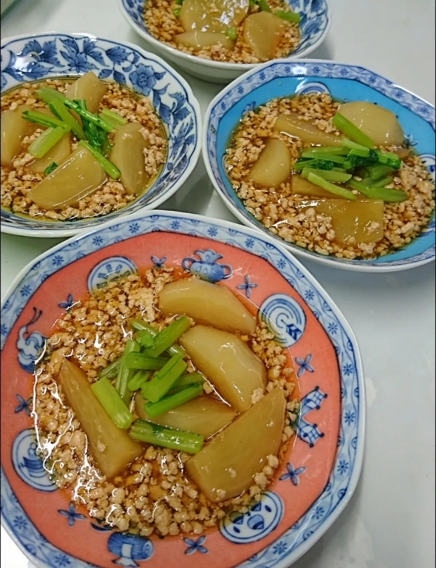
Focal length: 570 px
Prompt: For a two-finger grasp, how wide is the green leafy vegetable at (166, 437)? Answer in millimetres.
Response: 10mm.

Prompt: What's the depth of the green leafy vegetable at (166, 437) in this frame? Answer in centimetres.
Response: 28.9cm.

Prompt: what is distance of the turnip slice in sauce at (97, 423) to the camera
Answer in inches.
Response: 11.2in.

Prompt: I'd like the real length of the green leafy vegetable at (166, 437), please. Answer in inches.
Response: 1.4in.

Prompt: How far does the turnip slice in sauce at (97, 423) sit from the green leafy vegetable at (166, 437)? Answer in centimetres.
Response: 3.5cm.

